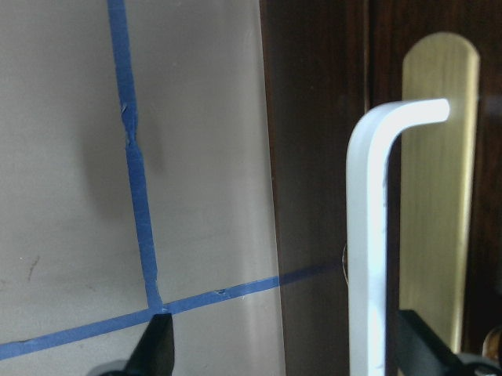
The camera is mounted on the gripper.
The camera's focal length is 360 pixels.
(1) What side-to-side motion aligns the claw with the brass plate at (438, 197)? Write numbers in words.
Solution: Right five centimetres
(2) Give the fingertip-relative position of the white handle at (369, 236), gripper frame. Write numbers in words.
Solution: Right three centimetres; up five centimetres; back three centimetres
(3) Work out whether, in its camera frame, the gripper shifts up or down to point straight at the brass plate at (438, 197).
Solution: Up
